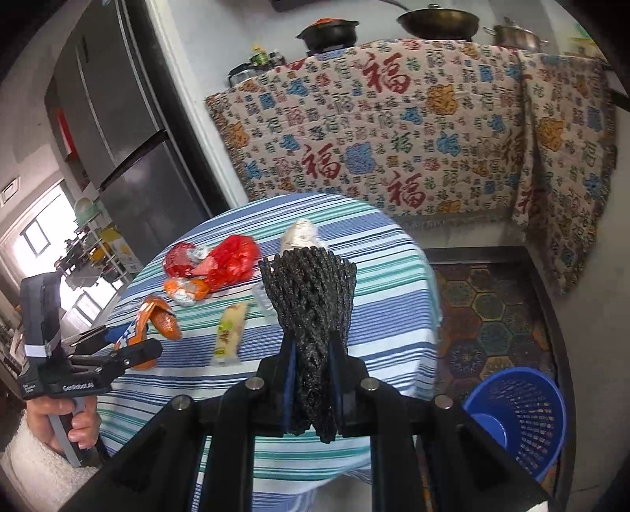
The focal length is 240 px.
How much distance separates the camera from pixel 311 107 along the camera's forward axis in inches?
24.54

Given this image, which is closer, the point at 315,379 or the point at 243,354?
the point at 315,379

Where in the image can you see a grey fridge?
(118, 118)

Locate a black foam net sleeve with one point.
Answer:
[309, 299]

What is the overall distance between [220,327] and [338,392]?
27.6 centimetres

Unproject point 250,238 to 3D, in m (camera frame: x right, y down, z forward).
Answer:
(-0.113, -0.063, 0.444)

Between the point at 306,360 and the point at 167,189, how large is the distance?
115.2cm

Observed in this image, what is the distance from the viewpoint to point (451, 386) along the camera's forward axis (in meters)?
0.597

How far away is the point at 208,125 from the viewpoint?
2.309 feet

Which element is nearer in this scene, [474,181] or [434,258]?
[474,181]

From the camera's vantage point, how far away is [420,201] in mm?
755

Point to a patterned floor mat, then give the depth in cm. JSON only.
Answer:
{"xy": [492, 307], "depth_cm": 72.9}

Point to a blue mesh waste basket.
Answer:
(520,418)

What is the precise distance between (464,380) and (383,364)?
58.8 cm

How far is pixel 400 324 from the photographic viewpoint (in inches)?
10.78

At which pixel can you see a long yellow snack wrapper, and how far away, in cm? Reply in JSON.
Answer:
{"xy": [228, 335], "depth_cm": 30.6}

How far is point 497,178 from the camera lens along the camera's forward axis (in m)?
0.594

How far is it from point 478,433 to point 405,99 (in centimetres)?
76.9

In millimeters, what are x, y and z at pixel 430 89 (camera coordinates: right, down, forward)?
(347, -525, 487)

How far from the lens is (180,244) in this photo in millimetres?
502

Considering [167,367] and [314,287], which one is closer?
[314,287]

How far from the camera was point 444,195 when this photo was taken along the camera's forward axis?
2.318ft
